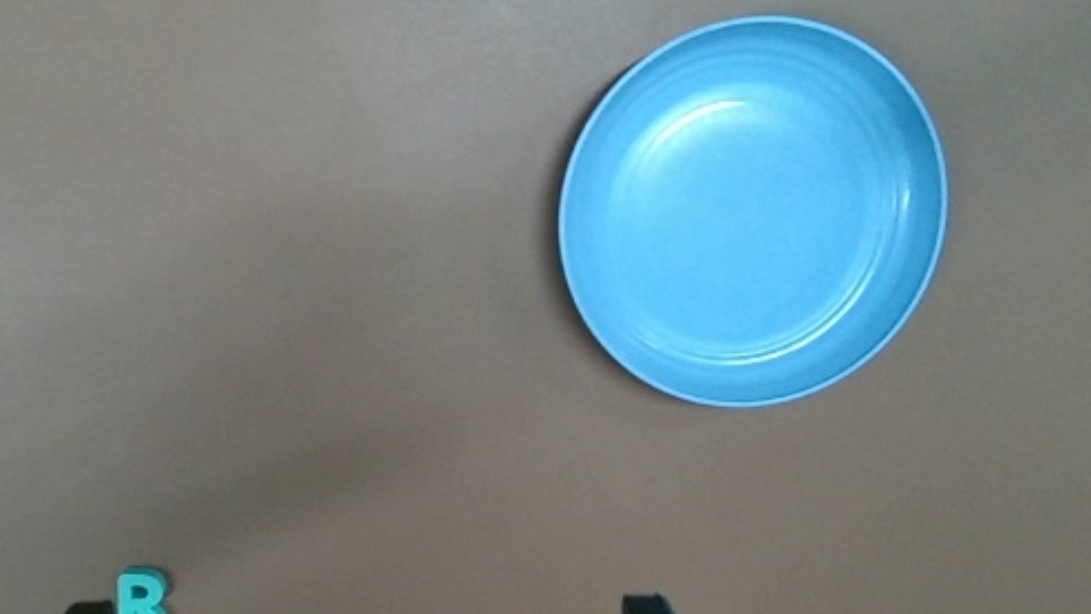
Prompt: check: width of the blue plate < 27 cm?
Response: Yes

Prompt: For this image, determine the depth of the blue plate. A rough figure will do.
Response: Depth: 45 cm.

